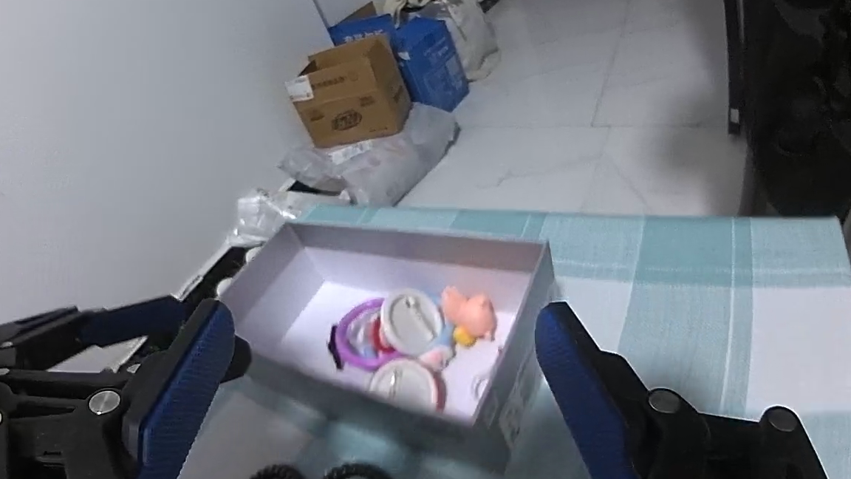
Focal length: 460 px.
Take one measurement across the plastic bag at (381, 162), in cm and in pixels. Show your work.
Actual size ≈ 40.7 cm
Opposite edges: (314, 187), (455, 135)
Size in pixels = √((455 − 314)² + (187 − 135)²) = 150 px
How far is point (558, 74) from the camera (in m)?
1.39
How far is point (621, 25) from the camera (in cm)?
152.7
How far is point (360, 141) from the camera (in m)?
1.20
